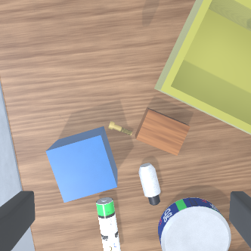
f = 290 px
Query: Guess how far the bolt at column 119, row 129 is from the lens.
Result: The bolt at column 119, row 129 sits about 33.9 centimetres away.
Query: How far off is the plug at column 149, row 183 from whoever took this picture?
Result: Around 33.7 centimetres.
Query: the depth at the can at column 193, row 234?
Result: It's roughly 33.2 centimetres from the lens.
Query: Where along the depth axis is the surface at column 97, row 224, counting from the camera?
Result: Roughly 36.5 centimetres.
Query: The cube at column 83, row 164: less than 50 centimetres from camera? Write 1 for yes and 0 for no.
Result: 1
